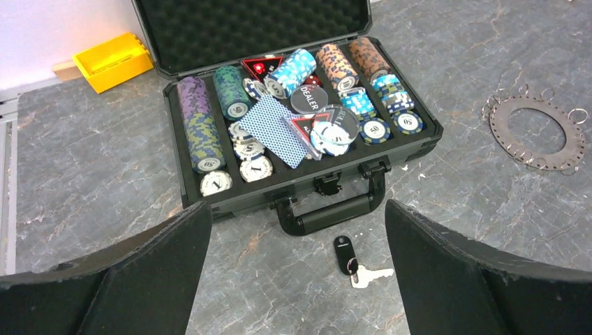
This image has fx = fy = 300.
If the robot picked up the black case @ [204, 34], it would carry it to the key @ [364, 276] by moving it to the right in the frame.
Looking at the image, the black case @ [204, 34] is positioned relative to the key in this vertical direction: up.
